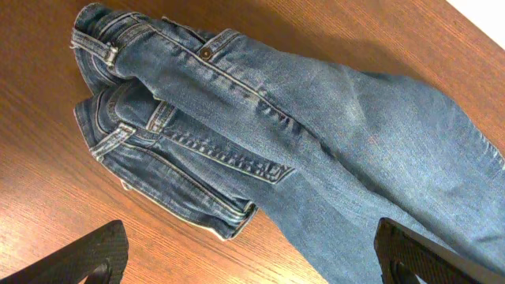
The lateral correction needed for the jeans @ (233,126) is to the left.
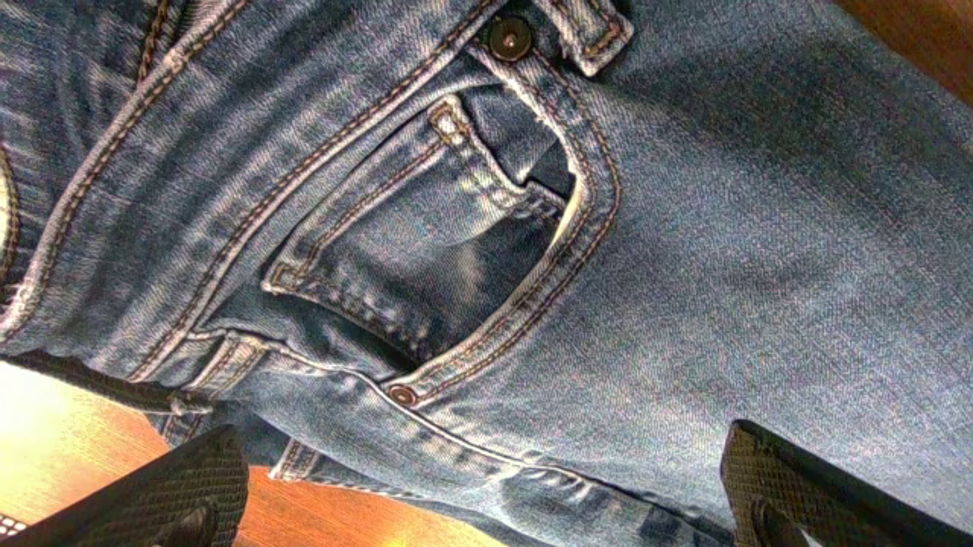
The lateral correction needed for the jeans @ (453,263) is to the left.
